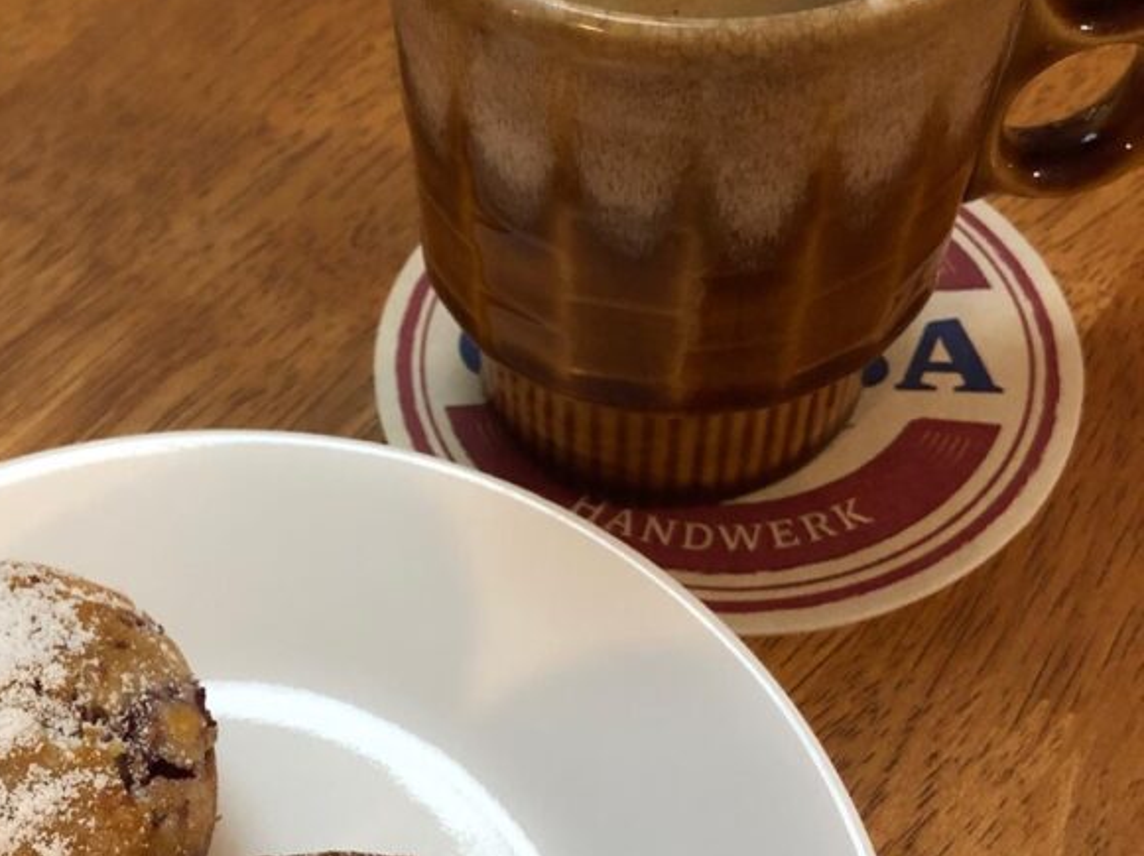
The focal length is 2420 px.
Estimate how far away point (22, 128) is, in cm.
43.6
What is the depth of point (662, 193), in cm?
30.1
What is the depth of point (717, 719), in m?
0.31
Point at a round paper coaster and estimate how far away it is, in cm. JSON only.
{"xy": [861, 492], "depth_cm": 36.2}
